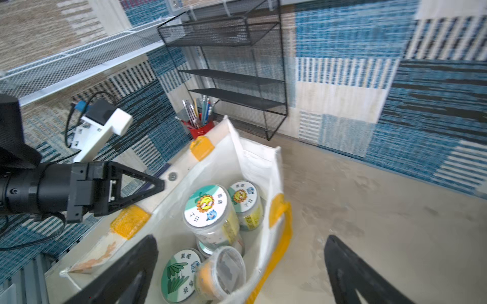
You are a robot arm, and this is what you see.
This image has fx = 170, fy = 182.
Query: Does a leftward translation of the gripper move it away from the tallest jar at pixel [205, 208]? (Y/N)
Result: N
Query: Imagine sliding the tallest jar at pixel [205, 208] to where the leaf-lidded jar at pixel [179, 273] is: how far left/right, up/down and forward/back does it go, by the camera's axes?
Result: 5.1 cm left / 11.6 cm down / 1.9 cm forward
